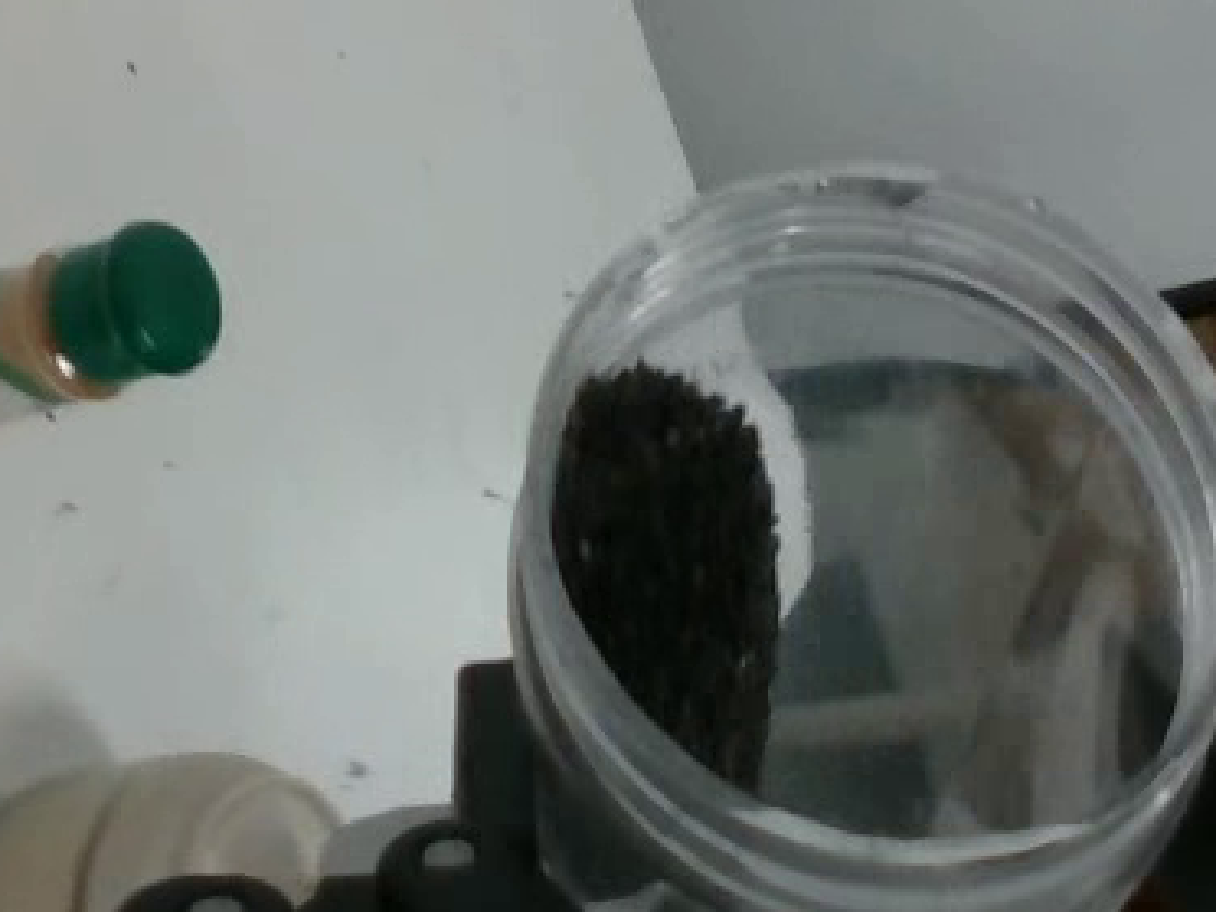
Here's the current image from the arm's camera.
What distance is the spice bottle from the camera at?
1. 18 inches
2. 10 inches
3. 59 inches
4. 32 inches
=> 1
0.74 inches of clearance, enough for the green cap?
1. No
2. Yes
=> 1
